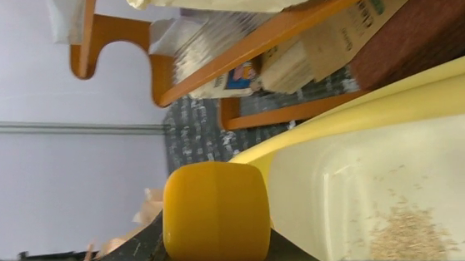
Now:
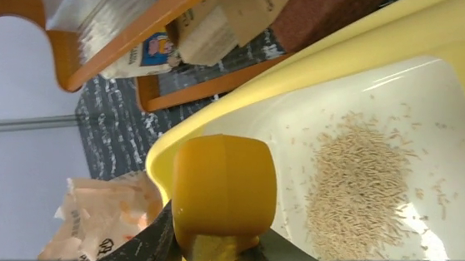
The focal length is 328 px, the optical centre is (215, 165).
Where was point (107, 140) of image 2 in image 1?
[188, 151]
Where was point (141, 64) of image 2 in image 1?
[225, 87]
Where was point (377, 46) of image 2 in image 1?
[445, 97]
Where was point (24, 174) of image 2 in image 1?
[113, 174]
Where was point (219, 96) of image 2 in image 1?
[296, 122]
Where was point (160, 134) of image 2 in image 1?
[236, 152]
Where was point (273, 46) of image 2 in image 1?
[353, 80]
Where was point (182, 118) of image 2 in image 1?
[258, 140]
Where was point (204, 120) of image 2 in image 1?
[274, 147]
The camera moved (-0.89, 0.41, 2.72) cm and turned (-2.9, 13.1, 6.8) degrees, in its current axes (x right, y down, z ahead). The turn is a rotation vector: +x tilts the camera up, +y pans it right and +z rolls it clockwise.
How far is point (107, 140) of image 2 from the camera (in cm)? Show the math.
In image 1: (188, 151)
Lens distortion: small
With the camera's turn undone = (188, 151) rotated by (2.9, -13.1, -6.8) degrees = (107, 141)
Disparity in y = 141 - 140 = 1 px, too small to triangulate
Estimated depth ≈ 87.7 cm
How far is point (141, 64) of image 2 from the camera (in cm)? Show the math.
In image 1: (225, 87)
Lens distortion: small
With the camera's turn undone = (225, 87) rotated by (2.9, -13.1, -6.8) degrees = (138, 71)
Disparity in y = 71 - 64 = 7 px, too small to triangulate
Estimated depth ≈ 45.7 cm
